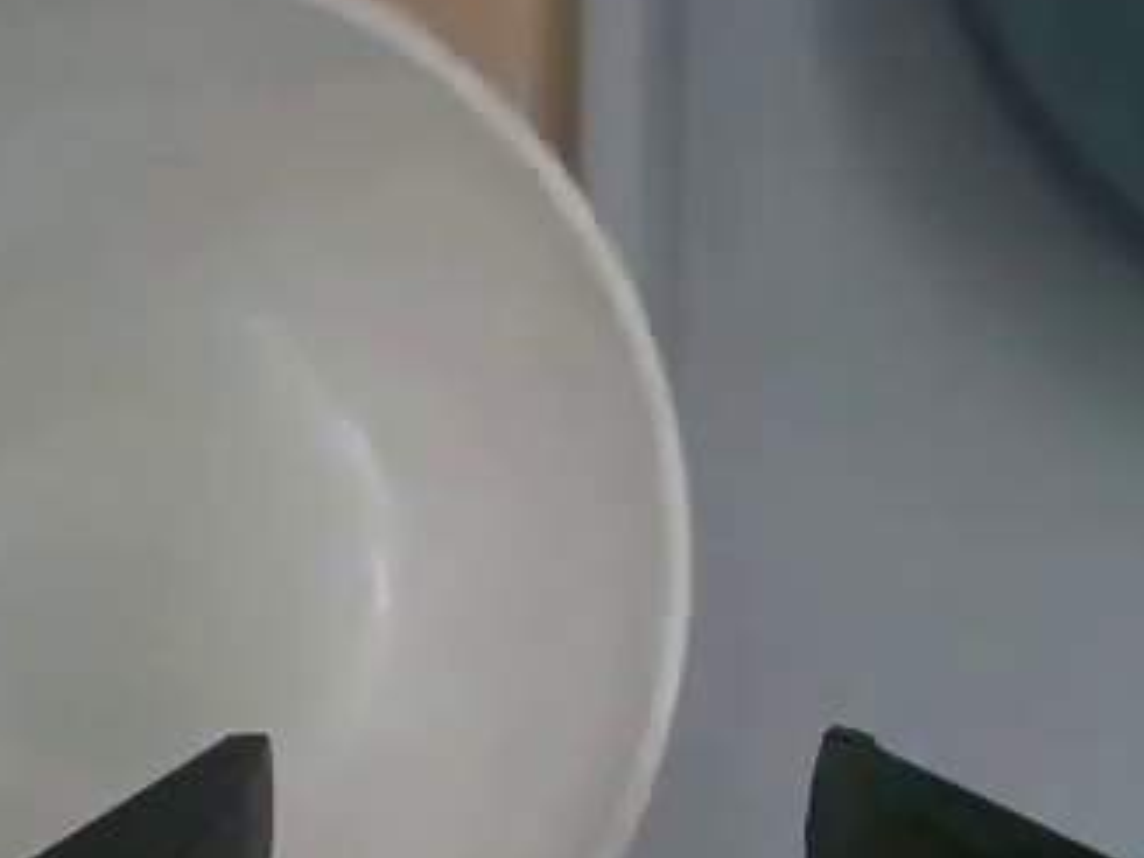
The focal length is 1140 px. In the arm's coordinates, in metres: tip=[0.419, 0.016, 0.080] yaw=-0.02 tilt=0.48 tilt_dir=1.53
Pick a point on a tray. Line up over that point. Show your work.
Tray: pixel (844, 400)
Where the gripper would land: (511, 760)
Offset right in the picture ≈ 0.065 m
Offset up in the picture ≈ 0.062 m
Picture right, in the arm's axes = (cos(yaw), sin(yaw)) = (cos(-0.02), sin(-0.02)) = (1.000, -0.020)
Picture up, in the arm's axes = (-sin(yaw), cos(yaw)) = (0.020, 1.000)
Move = offset right * picture right + offset up * picture up = 0.065 * (1.000, -0.020) + 0.062 * (0.020, 1.000) = (0.066, 0.061) m
Goal = tip + move = (0.419, 0.016) + (0.066, 0.061) = (0.485, 0.077) m
Length of the move = sqrt(0.066^2 + 0.061^2) = 0.090 m
Lined up to begin with (within 0.02 m)? 0.090 >= 0.02, so no
